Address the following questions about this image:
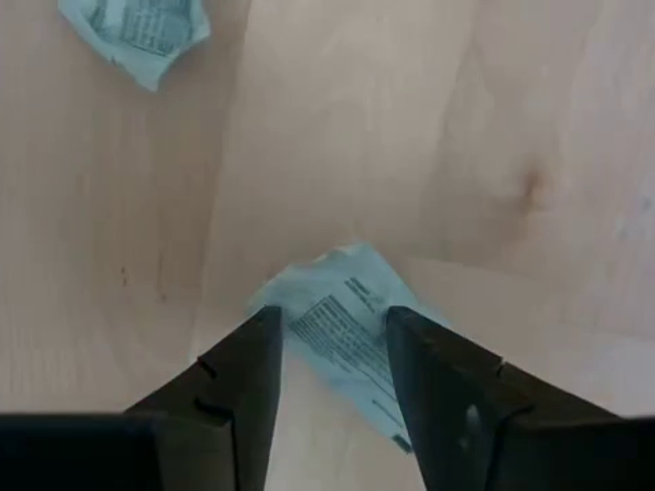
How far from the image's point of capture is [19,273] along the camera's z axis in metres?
0.10

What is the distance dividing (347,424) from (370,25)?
10.0 centimetres

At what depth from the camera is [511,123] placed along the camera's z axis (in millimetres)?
104

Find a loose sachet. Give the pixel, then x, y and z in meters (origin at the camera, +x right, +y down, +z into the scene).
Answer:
(350, 328), at (0.005, 0.021, 0.111)

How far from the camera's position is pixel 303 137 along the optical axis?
0.10m

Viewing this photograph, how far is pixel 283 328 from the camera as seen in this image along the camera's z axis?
0.11m

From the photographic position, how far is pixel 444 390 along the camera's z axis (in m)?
0.08

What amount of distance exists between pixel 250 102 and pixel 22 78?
0.05 m

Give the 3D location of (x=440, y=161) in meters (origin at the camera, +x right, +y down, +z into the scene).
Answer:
(0.026, -0.019, 0.104)

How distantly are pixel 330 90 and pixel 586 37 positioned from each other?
0.188 ft

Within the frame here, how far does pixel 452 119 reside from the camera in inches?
4.00

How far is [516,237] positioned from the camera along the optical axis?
0.11m

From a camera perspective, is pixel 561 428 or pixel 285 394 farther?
pixel 285 394

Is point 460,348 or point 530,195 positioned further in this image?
point 530,195

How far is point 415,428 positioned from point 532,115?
0.244 ft

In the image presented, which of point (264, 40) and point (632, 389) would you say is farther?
point (632, 389)

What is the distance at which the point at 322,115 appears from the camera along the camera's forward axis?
9.8cm

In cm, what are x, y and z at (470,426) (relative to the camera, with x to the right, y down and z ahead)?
(2.2, 2.8, 6.9)
